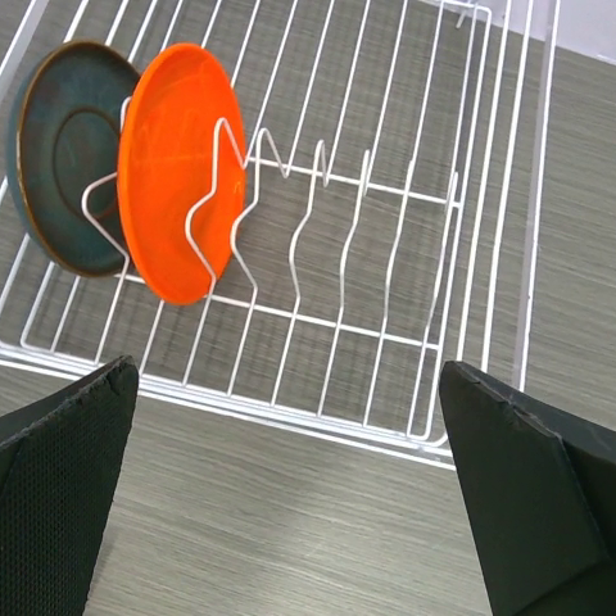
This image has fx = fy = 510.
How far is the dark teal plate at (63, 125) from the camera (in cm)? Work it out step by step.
Physical size: about 12.6 cm
Edges: (60, 263), (78, 41)
Size in pixels = sqrt((78 - 60)^2 + (263 - 41)^2) = 223 px
Depth = focal length * physical size / size in pixels = 510 * 12.6 / 223 = 28.8 cm
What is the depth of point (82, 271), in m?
0.30
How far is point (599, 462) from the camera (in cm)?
7.4
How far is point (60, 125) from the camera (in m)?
0.28
